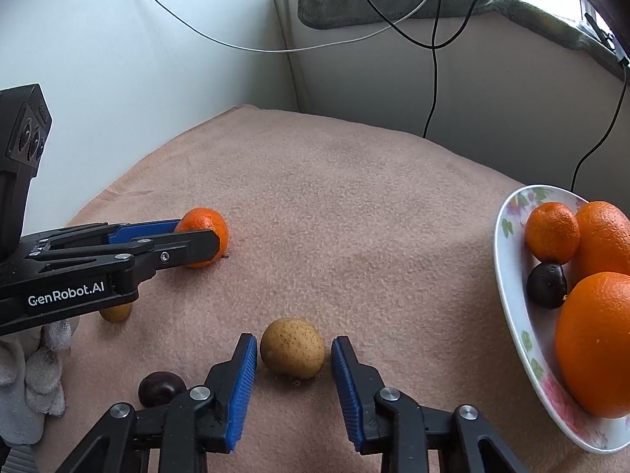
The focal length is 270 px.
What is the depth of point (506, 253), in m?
0.106
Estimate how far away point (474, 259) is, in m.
0.138
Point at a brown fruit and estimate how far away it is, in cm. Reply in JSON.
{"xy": [292, 354], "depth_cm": 10.9}
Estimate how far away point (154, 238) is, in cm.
12.7
